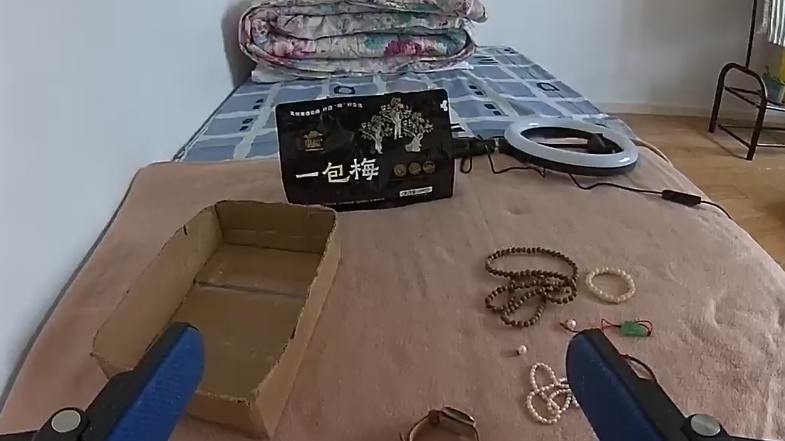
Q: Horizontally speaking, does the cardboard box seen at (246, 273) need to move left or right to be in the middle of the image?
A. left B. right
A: B. right
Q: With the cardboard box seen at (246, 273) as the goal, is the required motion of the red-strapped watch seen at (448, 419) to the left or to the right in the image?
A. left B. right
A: A. left
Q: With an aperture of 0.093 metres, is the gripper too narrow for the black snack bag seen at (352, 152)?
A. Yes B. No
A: A. Yes
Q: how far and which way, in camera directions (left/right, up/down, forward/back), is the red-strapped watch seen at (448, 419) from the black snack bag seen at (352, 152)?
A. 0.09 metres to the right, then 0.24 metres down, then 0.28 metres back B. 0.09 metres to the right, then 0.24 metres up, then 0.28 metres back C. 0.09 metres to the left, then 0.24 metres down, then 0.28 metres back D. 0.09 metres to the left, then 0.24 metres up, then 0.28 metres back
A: A. 0.09 metres to the right, then 0.24 metres down, then 0.28 metres back
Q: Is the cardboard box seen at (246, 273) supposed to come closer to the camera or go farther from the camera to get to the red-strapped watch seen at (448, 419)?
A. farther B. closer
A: B. closer
